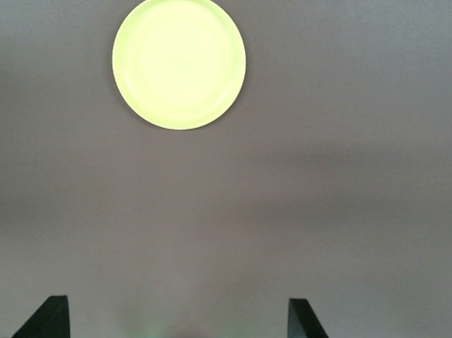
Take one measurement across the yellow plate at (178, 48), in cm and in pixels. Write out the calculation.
Actual size ≈ 18.4 cm
Opposite edges: (113, 60), (245, 60)
Size in pixels = 245 - 113 = 132 px
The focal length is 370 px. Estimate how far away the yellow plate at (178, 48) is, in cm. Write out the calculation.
Distance from the camera = focal length * actual size / size in pixels = 370 * 18.4 / 132 = 51.6 cm
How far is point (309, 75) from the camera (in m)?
0.55
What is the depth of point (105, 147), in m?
0.56
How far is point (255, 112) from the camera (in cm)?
55.9
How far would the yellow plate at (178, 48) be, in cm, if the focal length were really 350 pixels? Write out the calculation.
Distance from the camera = focal length * actual size / size in pixels = 350 * 18.4 / 132 = 48.8 cm
